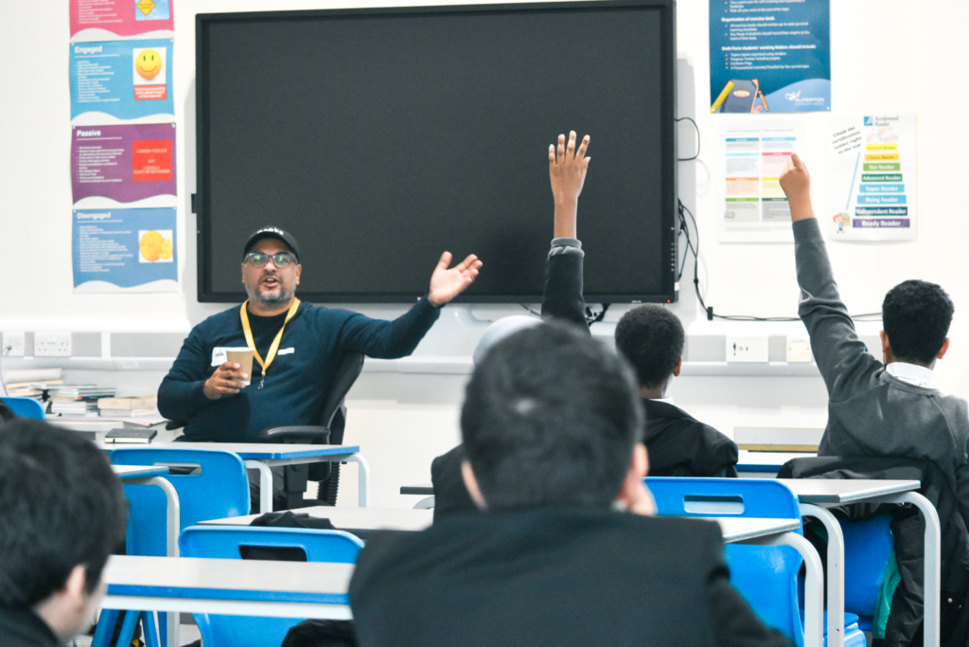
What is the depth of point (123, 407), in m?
9.562
